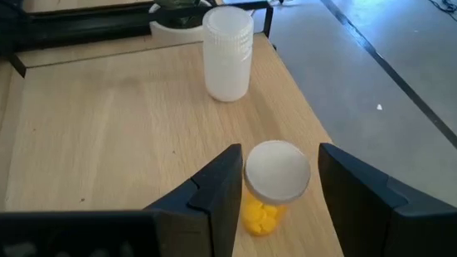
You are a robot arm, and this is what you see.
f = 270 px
How wide does the white bottle at (226, 21) measure in centimeters? Tell me briefly.
Around 3.2 cm across.
I'm curious how long the white bottle at (226, 21) is. Use centimeters. Tell me briefly.
close to 6.6 cm
Say which is more distant from the camera: the orange-yellow bottle at (276, 167) or the white bottle at (226, 21). Tell me briefly.
The white bottle sits farther back.
